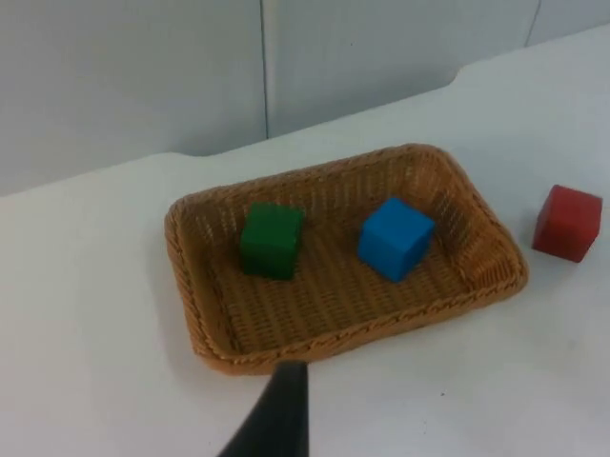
> From the camera's view, which way should the blue cube at (396, 232) not be slid if it is meant to get closer to the green cube at (270, 242) sideways: left or right?
Right
> For someone standing across from the camera and looking straight back at it, is the red cube at (570, 213) to the right or left of the blue cube at (396, 232)?
Left
> Sliding the green cube at (270, 242) straight sideways in the image until it meets the red cube at (570, 213), which direction would it travel: right or left?
Right
> To describe the blue cube at (396, 232) compared to the basket at (251, 323) in real life, which word is inaccurate, bigger or smaller?
Bigger
> Suppose the basket at (251, 323) and the green cube at (270, 242) traded containers that were each made to measure. Which would end up with spare room, the green cube at (270, 242) or the basket at (251, 323)?
The green cube
